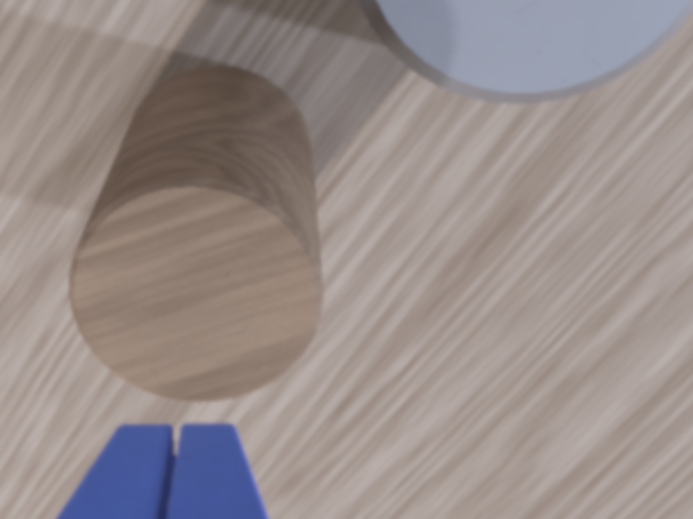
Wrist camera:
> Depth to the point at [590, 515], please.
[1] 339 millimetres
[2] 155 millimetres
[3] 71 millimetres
[1]
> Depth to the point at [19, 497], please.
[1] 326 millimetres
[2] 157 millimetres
[1]
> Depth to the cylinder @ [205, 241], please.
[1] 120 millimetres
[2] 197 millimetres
[2]
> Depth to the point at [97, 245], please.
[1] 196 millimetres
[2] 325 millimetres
[1]
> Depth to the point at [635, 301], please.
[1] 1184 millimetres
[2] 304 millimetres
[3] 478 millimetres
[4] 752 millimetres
[2]
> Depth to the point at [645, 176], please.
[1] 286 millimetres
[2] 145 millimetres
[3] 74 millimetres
[1]
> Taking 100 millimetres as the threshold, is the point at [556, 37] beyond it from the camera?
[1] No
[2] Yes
[2]
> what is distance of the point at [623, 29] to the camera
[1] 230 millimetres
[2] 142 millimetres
[1]
